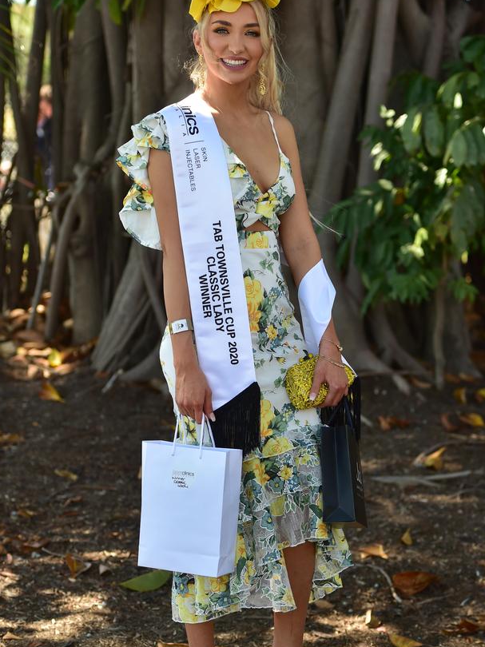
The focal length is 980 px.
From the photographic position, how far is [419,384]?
4303mm

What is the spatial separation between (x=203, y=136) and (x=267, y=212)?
8.7 inches

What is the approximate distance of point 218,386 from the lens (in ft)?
6.60

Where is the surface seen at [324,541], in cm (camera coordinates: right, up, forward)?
(18, -47, 212)

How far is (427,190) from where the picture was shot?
3933mm

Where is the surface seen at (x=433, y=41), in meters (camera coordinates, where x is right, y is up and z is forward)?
(0.85, 1.25, 4.33)

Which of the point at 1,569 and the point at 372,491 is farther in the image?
the point at 372,491

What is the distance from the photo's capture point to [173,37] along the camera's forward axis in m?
4.12

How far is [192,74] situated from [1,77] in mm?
3097

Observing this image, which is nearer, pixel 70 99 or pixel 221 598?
pixel 221 598

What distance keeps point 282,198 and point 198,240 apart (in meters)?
0.25

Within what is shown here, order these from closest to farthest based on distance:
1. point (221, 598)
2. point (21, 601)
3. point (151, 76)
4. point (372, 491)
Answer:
point (221, 598)
point (21, 601)
point (372, 491)
point (151, 76)

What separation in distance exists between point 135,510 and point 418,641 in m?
1.15

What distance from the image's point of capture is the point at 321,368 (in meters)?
2.08

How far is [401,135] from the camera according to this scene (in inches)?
148

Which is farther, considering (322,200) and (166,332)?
(322,200)

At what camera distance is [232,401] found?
2.00m

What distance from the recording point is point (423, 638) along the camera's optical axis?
2.63 m

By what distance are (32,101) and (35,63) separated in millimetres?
200

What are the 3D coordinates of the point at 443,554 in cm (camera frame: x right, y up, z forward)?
(63, -72, 308)

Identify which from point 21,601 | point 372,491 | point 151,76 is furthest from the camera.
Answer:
point 151,76

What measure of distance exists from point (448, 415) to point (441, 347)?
0.44 m

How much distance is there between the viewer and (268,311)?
210 centimetres
